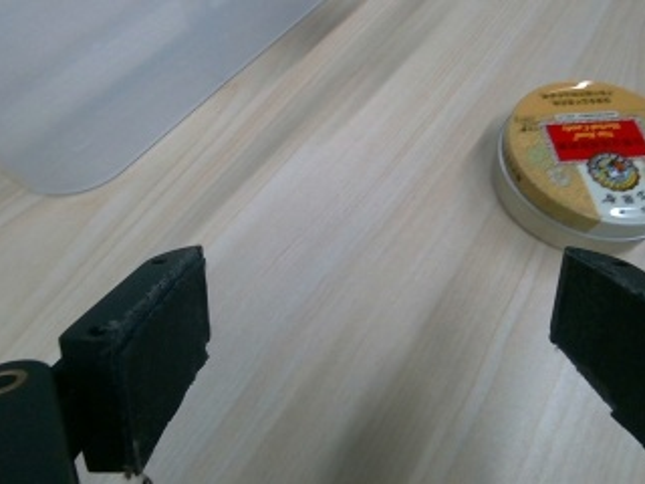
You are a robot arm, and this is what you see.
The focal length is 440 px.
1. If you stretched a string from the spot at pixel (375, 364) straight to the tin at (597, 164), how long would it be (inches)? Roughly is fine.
4 inches.
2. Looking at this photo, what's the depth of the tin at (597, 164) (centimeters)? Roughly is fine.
15 centimeters.
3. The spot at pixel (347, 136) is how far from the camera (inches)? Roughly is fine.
8 inches.
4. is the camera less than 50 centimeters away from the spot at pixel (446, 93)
Yes.
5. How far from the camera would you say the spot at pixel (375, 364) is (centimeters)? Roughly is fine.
15 centimeters.
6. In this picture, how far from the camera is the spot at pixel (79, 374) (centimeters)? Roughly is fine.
6 centimeters.
